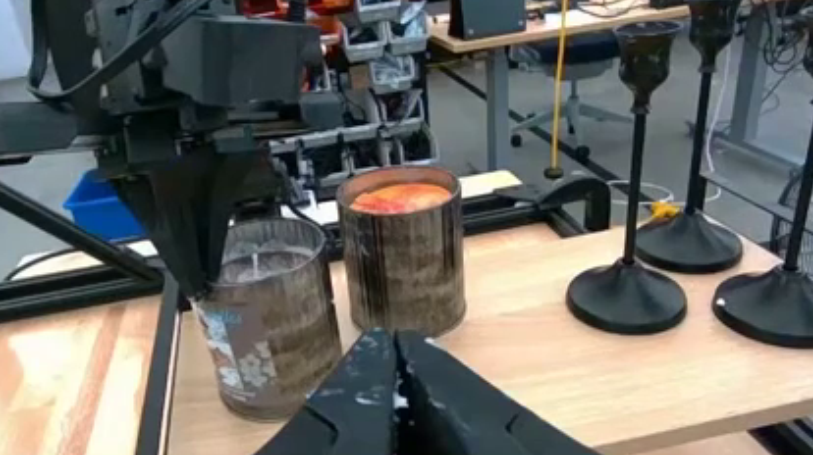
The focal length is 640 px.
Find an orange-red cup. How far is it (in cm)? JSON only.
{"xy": [403, 255], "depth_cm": 37.1}
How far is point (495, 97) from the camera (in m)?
2.891
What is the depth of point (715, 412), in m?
0.312
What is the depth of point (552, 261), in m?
0.459
